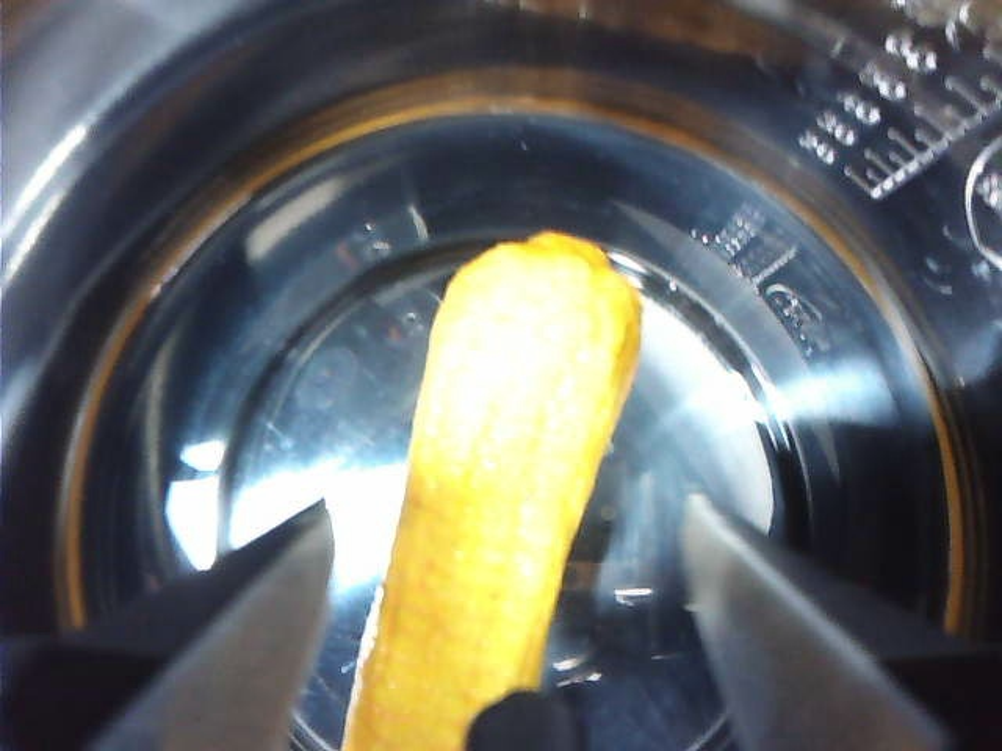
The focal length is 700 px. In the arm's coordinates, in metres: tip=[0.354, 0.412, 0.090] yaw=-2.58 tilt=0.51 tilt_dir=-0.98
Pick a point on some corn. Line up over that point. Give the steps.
Corn: at (519, 518)
Spot straight below the gripper: (512, 509)
Offset right in the image ≈ 0.002 m
Offset up in the image ≈ -0.001 m
Image right, in the arm's axes = (cos(yaw), sin(yaw)) = (cos(-2.58), sin(-2.58)) = (-0.846, -0.533)
Image up, in the arm's axes = (-sin(yaw), cos(yaw)) = (0.533, -0.846)
Move = offset right × image right + offset up × image up = 0.002 × (-0.846, -0.533) + (-0.001) × (0.533, -0.846) = (-0.002, 0.000) m
New position = tip + move = (0.354, 0.412) + (-0.002, 0.000) = (0.352, 0.412) m
Length of the move = √((-0.002)² + 0.000²) = 0.002 m
Lined up before the move (within 0.02 m)? 0.002 < 0.02, so yes
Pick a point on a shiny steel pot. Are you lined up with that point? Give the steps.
Shiny steel pot: at (155, 188)
Spot straight below the gripper: (512, 509)
Offset right in the image ≈ -0.065 m
Offset up in the image ≈ 0.056 m
Image right, in the arm's axes = (cos(yaw), sin(yaw)) = (cos(-2.58), sin(-2.58)) = (-0.846, -0.533)
Image up, in the arm's axes = (-sin(yaw), cos(yaw)) = (0.533, -0.846)
Move = offset right × image right + offset up × image up = -0.065 × (-0.846, -0.533) + 0.056 × (0.533, -0.846) = (0.085, -0.013) m
New position = tip + move = (0.354, 0.412) + (0.085, -0.013) = (0.439, 0.399) m
Length of the move = √(0.085² + (-0.013)²) = 0.086 m
Lined up (within 0.02 m)? 0.086 ≥ 0.02, so no
